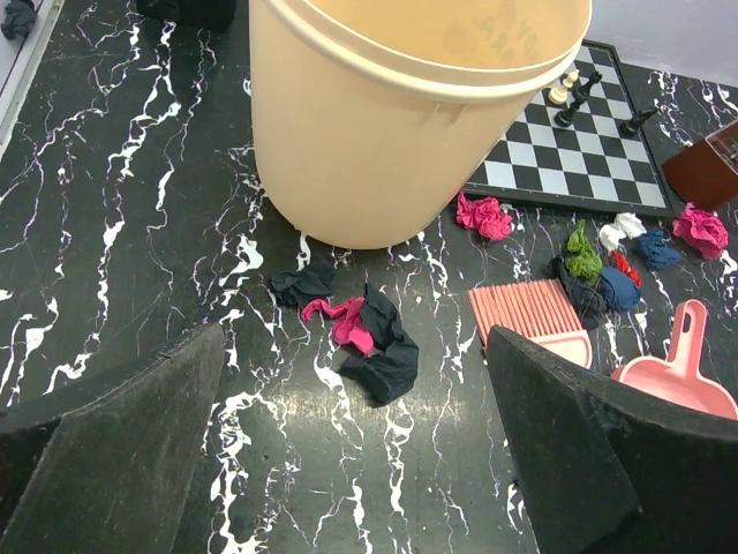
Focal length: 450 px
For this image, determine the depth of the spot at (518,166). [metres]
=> 0.539
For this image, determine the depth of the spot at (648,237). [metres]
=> 0.545
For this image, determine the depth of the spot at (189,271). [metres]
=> 0.418
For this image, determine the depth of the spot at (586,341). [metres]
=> 0.472
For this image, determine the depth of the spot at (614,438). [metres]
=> 0.077
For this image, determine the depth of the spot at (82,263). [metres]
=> 0.399
